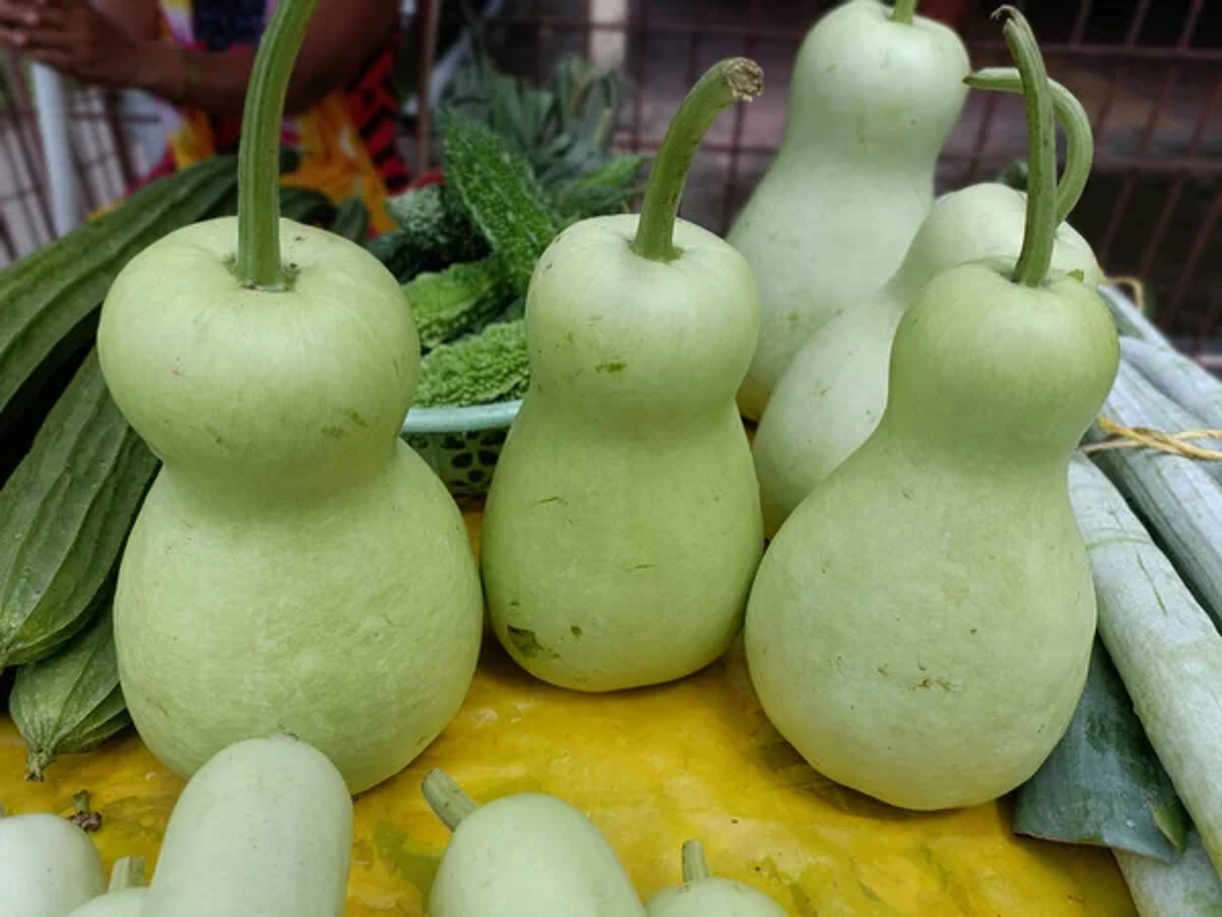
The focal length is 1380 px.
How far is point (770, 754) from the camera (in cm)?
68.3
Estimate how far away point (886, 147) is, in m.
0.830
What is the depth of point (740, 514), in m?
0.661
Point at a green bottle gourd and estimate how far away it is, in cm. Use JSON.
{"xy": [630, 439], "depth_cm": 61.9}
